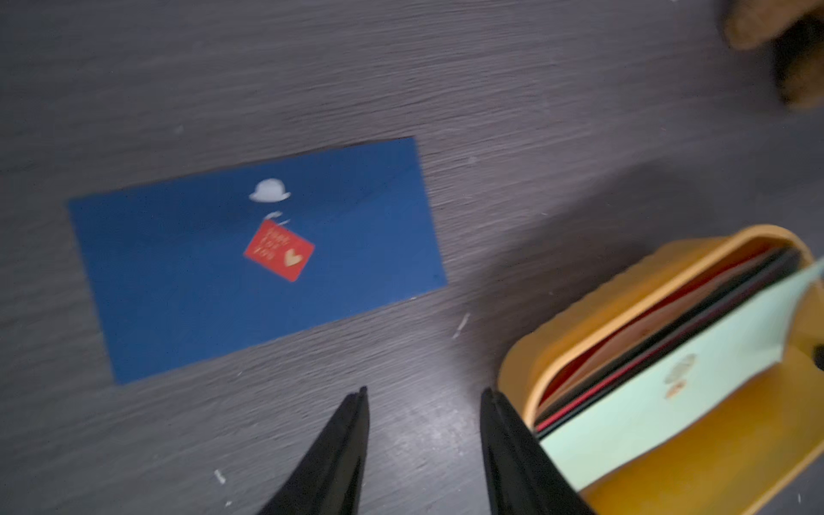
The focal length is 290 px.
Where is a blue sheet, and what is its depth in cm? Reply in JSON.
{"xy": [190, 303], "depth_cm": 18.6}
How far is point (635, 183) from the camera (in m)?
0.260
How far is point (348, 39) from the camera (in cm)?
20.9
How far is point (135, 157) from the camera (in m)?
0.182
